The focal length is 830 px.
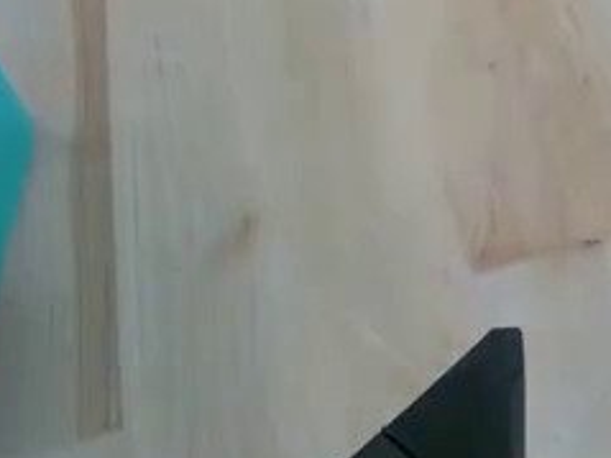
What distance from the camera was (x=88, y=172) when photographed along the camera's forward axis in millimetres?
252

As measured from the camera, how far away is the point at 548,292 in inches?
7.57

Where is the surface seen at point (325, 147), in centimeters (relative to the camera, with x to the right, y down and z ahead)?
(0.6, -2.2, 23.3)

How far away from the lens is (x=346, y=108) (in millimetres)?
238

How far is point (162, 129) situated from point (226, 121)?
18mm

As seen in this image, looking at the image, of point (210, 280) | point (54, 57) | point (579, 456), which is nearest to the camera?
point (579, 456)

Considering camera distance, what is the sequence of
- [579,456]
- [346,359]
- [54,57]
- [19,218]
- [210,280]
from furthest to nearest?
1. [54,57]
2. [19,218]
3. [210,280]
4. [346,359]
5. [579,456]

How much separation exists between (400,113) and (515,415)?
0.159 m

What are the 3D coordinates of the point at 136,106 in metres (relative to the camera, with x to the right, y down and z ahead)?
(-0.047, -0.036, 0.260)

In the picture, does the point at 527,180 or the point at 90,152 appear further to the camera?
the point at 90,152

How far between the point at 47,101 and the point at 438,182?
124mm

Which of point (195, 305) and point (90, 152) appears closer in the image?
point (195, 305)

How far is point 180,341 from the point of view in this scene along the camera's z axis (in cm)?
21.6

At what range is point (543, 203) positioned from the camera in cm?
20.5

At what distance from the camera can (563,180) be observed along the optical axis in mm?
207

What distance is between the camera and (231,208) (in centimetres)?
23.1

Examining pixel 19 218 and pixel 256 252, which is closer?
pixel 256 252

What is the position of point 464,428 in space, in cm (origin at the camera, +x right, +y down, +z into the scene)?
(1.4, 1.8, 7.5)

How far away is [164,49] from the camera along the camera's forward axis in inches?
10.59

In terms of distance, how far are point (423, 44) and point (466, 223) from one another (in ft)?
0.208

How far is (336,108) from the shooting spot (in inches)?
9.42

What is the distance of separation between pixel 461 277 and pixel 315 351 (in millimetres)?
39

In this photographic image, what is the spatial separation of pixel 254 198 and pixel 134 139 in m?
0.044
